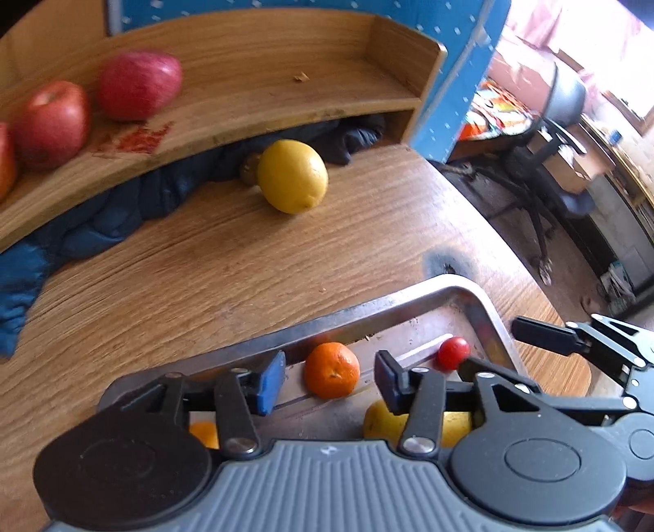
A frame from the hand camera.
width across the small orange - 3.4 centimeters
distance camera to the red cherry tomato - 19.9 centimeters
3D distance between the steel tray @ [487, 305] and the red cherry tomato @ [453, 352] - 6.0 centimeters
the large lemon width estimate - 5.3 centimeters
